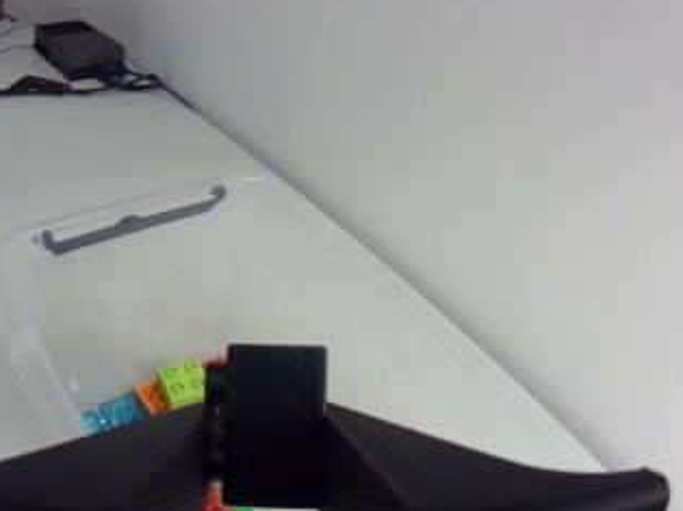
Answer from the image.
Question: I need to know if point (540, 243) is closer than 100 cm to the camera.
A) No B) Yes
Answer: B

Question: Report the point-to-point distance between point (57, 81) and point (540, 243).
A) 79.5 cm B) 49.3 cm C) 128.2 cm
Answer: A

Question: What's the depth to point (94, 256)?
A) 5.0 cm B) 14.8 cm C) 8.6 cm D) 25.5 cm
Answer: D

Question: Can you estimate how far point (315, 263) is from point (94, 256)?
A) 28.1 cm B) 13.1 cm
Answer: B

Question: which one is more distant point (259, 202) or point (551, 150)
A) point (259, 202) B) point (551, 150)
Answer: B

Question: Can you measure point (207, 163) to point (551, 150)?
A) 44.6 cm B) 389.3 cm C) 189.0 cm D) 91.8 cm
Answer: A

